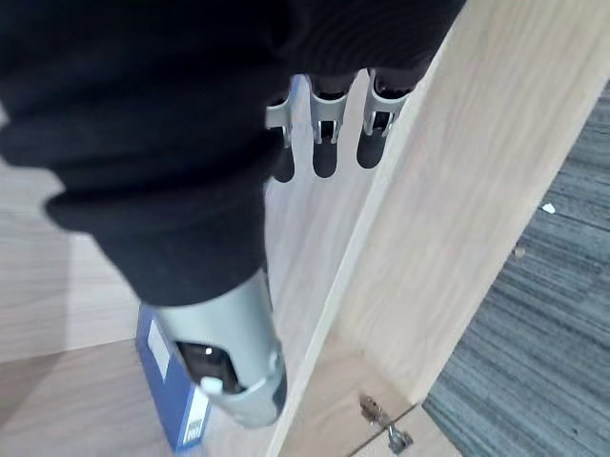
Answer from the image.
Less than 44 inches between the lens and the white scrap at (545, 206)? yes
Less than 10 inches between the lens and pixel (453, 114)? no
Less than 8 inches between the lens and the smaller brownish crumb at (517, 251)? no
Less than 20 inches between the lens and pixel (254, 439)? yes
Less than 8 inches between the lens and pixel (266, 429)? no
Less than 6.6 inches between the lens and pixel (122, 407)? no
